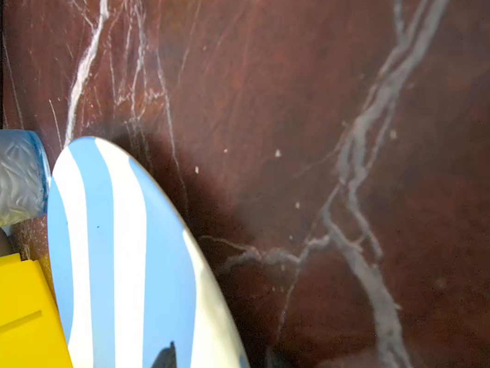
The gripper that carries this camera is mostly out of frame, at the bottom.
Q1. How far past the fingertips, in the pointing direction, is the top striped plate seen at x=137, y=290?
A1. 5.4 centimeters

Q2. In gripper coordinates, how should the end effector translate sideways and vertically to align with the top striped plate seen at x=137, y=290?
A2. Left 3.8 centimeters; down 2.5 centimeters

